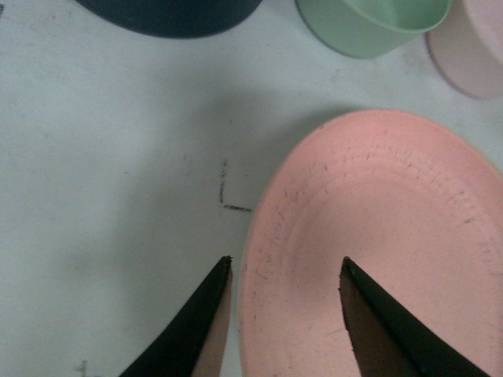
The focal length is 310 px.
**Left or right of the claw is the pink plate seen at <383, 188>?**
Right.

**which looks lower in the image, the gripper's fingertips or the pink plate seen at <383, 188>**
The gripper's fingertips.

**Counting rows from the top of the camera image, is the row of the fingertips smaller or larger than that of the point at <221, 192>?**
Larger.

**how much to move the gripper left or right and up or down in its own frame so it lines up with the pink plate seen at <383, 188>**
Right by 8.1cm, down by 3.4cm.

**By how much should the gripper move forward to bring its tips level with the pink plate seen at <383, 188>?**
10.8cm.

